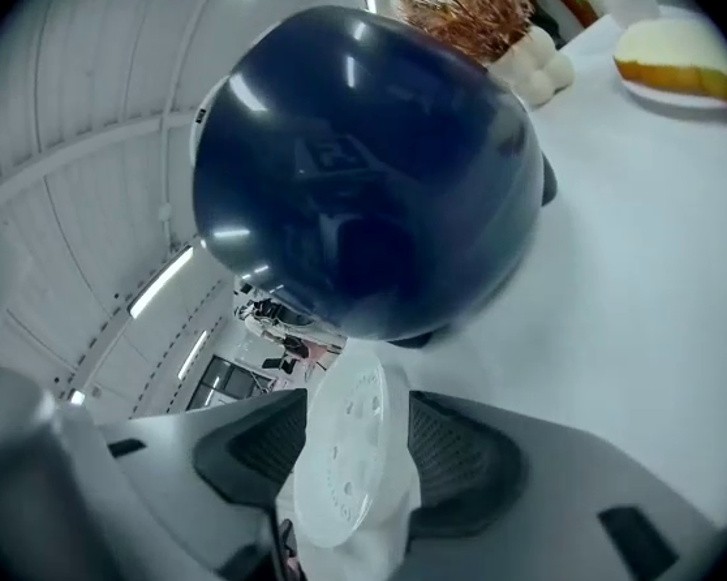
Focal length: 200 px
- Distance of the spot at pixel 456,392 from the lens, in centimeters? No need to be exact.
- It's 13 centimeters away.
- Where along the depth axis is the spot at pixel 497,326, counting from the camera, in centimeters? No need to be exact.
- Maybe 12 centimeters.
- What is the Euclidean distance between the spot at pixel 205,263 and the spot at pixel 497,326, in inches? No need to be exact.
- Roughly 162 inches.
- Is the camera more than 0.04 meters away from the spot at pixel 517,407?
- Yes.
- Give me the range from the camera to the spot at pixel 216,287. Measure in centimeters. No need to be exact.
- I'd say 378 centimeters.
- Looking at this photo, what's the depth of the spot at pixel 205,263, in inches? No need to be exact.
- About 116 inches.
